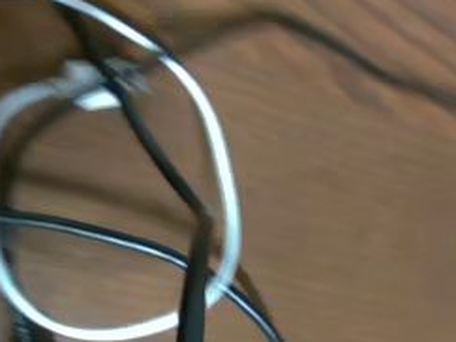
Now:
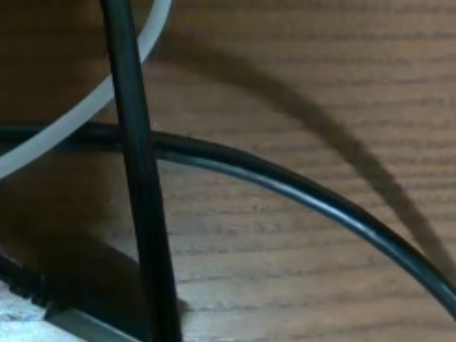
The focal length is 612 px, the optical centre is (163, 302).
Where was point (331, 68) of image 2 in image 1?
[280, 314]
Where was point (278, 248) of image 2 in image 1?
out of view
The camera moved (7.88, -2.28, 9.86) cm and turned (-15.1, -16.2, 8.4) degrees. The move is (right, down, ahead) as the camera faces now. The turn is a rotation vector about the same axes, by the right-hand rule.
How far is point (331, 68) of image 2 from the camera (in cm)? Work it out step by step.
Same point in image 1: (280, 314)
Lens distortion: small
Without the rotation = (280, 314) rotated by (15.1, 16.2, -8.4) degrees = (471, 108)
Disparity in x = 471 - 331 = 140 px
Pixels from centre = 471 - 163 = 308 px
Depth = (focal length × move right - pixels from centre × move ahead) / disparity = (612 × 7.88 - 308 × 9.86) / 140 = (4822.56 - 3036.88) / 140 = 1785.68 / 140 = 12.8 cm
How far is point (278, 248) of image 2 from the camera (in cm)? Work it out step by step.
Same point in image 1: out of view, so can't triangulate
Depth ≈ 13.8 cm
